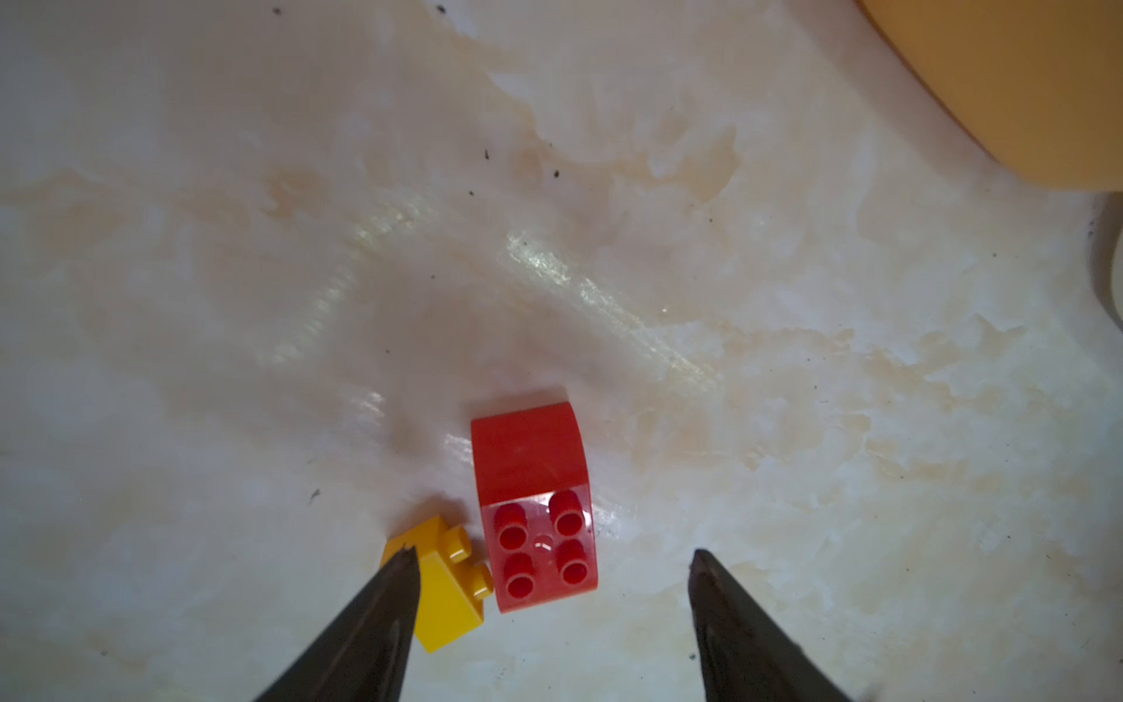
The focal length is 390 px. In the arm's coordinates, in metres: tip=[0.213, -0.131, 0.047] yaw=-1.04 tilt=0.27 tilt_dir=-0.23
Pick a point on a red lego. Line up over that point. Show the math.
Red lego: pixel (528, 451)
Where the gripper would land: (537, 514)
Gap right in the image ~ -0.001 m
Gap up in the image ~ 0.016 m
Image right, in the arm's axes = (cos(yaw), sin(yaw)) = (cos(-1.04), sin(-1.04)) = (0.506, -0.862)
Image up, in the arm's axes = (-sin(yaw), cos(yaw)) = (0.862, 0.506)
Move = gap right * image right + gap up * image up = -0.001 * (0.506, -0.862) + 0.016 * (0.862, 0.506) = (0.013, 0.009) m
Target = tip + move = (0.213, -0.131) + (0.013, 0.009) = (0.226, -0.122) m
Length of the move = sqrt(0.013**2 + 0.009**2) = 0.016 m
Lined up to begin with (within 0.02 m)? 0.016 < 0.02, so yes
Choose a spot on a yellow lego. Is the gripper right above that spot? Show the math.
Yellow lego: pixel (458, 586)
Where the gripper would land: (537, 514)
Gap right in the image ~ -0.024 m
Gap up in the image ~ -0.023 m
Image right, in the arm's axes = (cos(yaw), sin(yaw)) = (cos(-1.04), sin(-1.04)) = (0.506, -0.862)
Image up, in the arm's axes = (-sin(yaw), cos(yaw)) = (0.862, 0.506)
Move = gap right * image right + gap up * image up = -0.024 * (0.506, -0.862) + (-0.023) * (0.862, 0.506) = (-0.032, 0.009) m
Target = tip + move = (0.213, -0.131) + (-0.032, 0.009) = (0.181, -0.122) m
Length of the move = sqrt((-0.032)**2 + 0.009**2) = 0.033 m
Lined up (within 0.02 m)? 0.033 >= 0.02, so no
